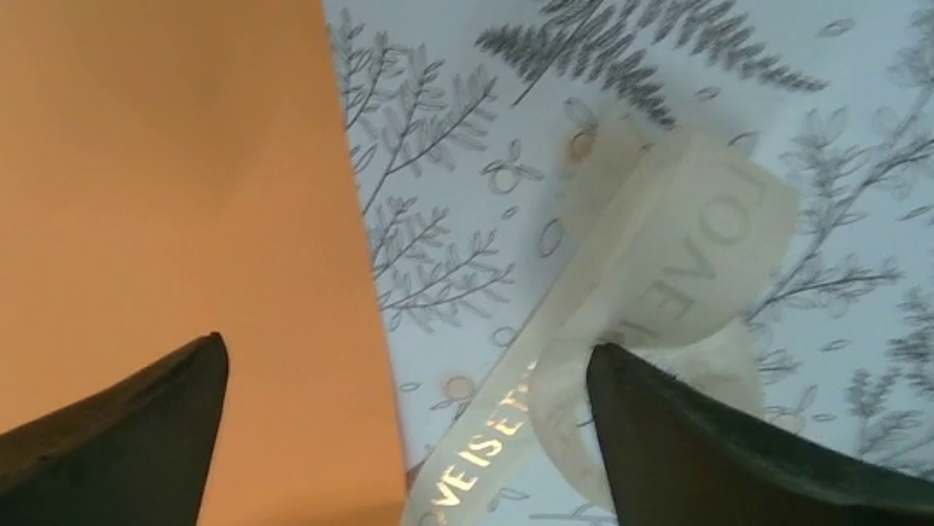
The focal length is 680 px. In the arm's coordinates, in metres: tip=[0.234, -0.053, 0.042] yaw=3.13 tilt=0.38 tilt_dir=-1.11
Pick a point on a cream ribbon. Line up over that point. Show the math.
Cream ribbon: at (684, 227)
Where the gripper would land: (429, 279)
Offset right in the picture ≈ 0.054 m
Offset up in the picture ≈ 0.034 m
Picture right, in the arm's axes = (cos(yaw), sin(yaw)) = (cos(3.13), sin(3.13)) = (-1.000, 0.012)
Picture up, in the arm's axes = (-sin(yaw), cos(yaw)) = (-0.012, -1.000)
Move = offset right × picture right + offset up × picture up = 0.054 × (-1.000, 0.012) + 0.034 × (-0.012, -1.000) = (-0.054, -0.033) m
Target = tip + move = (0.234, -0.053) + (-0.054, -0.033) = (0.180, -0.086) m
Distance to move = √((-0.054)² + (-0.033)²) = 0.063 m
Lined up to begin with (within 0.02 m)? 0.063 ≥ 0.02, so no
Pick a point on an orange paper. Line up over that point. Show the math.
Orange paper: at (104, 175)
Where the gripper would land: (429, 279)
Offset right in the picture ≈ -0.084 m
Offset up in the picture ≈ 0.024 m
Picture right, in the arm's axes = (cos(yaw), sin(yaw)) = (cos(3.13), sin(3.13)) = (-1.000, 0.012)
Picture up, in the arm's axes = (-sin(yaw), cos(yaw)) = (-0.012, -1.000)
Move = offset right × picture right + offset up × picture up = -0.084 × (-1.000, 0.012) + 0.024 × (-0.012, -1.000) = (0.084, -0.025) m
Target = tip + move = (0.234, -0.053) + (0.084, -0.025) = (0.318, -0.078) m
Distance to move = √(0.084² + (-0.025)²) = 0.088 m
Lined up to begin with (within 0.02 m)? 0.088 ≥ 0.02, so no
